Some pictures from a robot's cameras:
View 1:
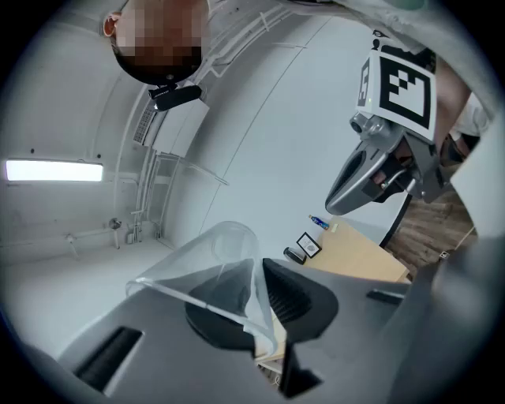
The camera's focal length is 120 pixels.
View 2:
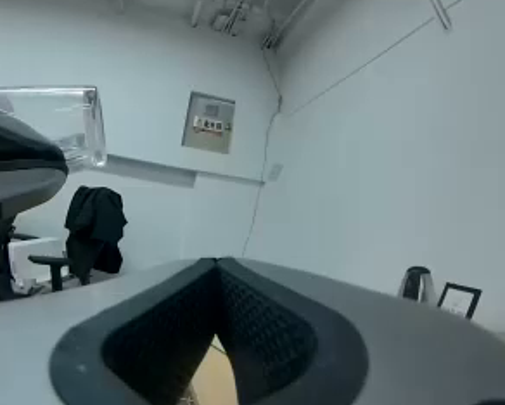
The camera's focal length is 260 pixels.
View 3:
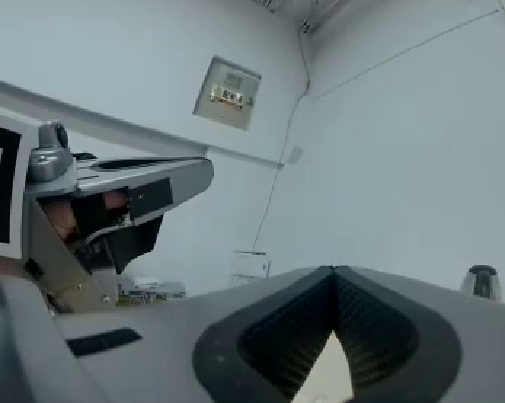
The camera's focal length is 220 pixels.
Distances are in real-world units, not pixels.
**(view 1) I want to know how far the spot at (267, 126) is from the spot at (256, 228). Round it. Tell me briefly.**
Roughly 122 cm in a straight line.

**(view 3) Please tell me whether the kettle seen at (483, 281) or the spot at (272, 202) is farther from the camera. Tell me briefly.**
Probably the spot at (272, 202).

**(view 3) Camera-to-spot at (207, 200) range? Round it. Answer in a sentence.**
It's roughly 177 cm from the lens.

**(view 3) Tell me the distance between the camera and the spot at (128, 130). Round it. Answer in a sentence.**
It's about 158 cm away.

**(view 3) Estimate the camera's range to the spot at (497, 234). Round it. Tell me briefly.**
Approximately 45 cm.

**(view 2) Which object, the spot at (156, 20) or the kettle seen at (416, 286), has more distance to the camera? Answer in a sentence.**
It's the spot at (156, 20).

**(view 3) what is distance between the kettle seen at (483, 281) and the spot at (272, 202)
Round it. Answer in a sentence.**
It's about 159 cm.

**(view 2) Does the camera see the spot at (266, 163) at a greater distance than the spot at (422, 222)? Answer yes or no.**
yes

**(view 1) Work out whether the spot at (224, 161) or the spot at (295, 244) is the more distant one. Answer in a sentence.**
The spot at (224, 161) is further.

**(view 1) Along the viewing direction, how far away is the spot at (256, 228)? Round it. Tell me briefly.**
Roughly 138 cm.

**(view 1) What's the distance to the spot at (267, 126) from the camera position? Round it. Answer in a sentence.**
I'd say 127 cm.

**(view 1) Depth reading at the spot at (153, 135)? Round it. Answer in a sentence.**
It's roughly 110 cm from the lens.

